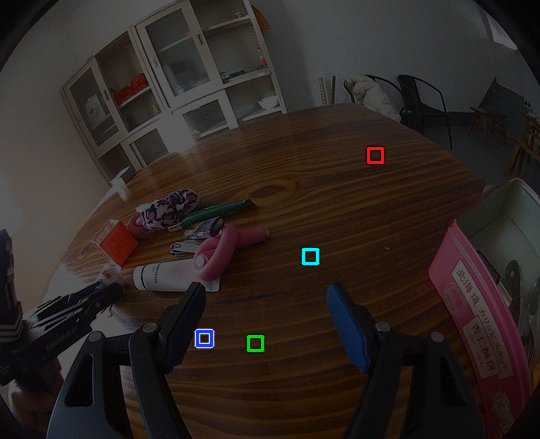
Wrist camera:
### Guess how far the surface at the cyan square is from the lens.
18.7 cm

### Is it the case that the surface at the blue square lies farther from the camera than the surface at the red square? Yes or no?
no

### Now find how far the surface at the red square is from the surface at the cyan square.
20.8 cm

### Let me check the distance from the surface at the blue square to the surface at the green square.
4.6 cm

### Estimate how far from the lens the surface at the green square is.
14.2 cm

